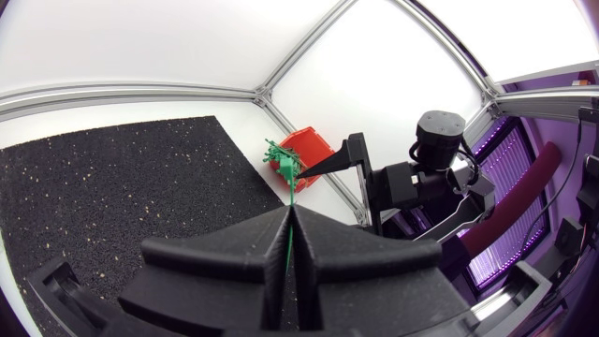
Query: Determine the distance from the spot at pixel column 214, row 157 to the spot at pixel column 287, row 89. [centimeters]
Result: 53.8 centimeters
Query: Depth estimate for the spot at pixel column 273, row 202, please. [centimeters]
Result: 51.6 centimeters
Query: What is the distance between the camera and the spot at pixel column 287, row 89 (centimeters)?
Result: 90.0 centimeters
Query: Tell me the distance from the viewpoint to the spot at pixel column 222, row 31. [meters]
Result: 0.494 meters
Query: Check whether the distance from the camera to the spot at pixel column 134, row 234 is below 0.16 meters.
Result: No
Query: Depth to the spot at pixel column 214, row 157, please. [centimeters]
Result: 47.8 centimeters
